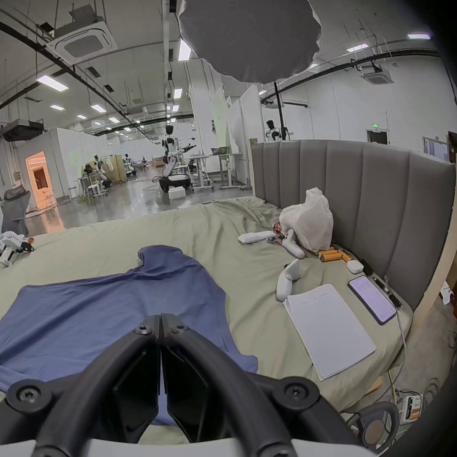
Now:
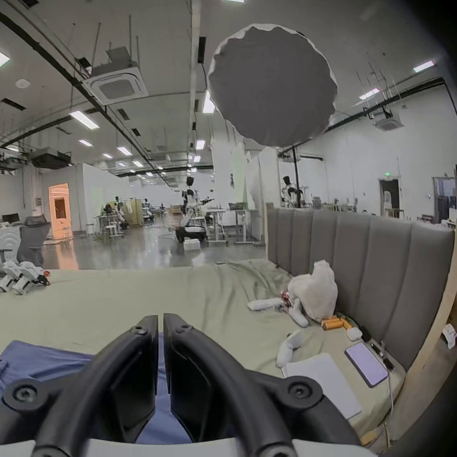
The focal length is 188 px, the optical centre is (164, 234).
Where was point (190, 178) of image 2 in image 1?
[169, 127]
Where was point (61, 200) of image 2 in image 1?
[40, 170]
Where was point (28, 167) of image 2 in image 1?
[1, 144]
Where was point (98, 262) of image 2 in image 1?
[84, 223]
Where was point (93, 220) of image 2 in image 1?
[74, 183]
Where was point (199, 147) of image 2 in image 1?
[176, 96]
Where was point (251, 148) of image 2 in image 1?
[232, 94]
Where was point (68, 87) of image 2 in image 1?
[31, 53]
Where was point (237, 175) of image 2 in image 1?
[219, 120]
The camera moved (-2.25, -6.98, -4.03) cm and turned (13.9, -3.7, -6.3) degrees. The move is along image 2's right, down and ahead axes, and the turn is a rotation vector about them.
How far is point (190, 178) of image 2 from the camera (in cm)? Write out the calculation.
Same point in image 1: (169, 127)
Lens distortion: too large to triangulate
Estimated depth ≈ 430.7 cm
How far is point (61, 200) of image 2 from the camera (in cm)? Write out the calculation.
Same point in image 1: (40, 170)
Lens distortion: too large to triangulate
Estimated depth ≈ 707.6 cm
